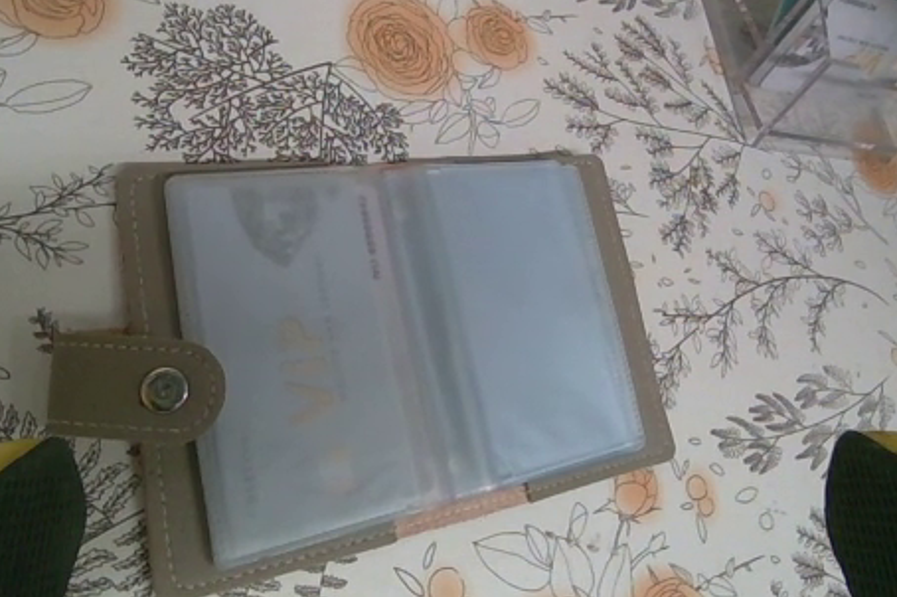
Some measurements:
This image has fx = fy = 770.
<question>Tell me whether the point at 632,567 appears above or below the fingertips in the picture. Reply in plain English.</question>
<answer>The point at 632,567 appears below the fingertips in the picture.</answer>
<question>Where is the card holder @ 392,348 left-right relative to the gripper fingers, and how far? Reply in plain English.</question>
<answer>Roughly 0.6 inches to the left.</answer>
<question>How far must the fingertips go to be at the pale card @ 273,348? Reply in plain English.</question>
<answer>It's 4.3 inches.</answer>
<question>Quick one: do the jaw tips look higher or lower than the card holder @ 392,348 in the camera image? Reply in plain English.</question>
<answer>In the camera image, the jaw tips appear lower than the card holder @ 392,348.</answer>
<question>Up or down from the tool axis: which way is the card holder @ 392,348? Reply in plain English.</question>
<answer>Move down.</answer>
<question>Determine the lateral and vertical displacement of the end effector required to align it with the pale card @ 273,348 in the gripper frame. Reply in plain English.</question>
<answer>Move the gripper 1.7 inches to the left and 1.9 inches down.</answer>
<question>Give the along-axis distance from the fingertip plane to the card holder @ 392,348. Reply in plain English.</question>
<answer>3.9 inches in the pointing direction.</answer>
